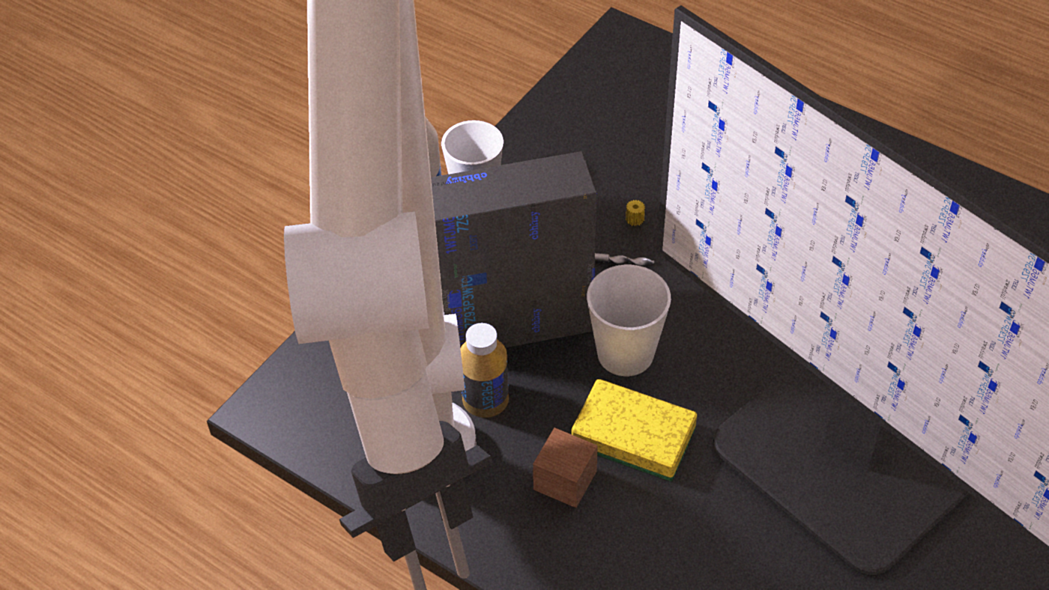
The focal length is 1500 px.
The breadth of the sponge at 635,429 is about 0.08 m.
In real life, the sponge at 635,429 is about 0.11 m long.
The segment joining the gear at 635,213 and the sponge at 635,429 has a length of 0.30 m.
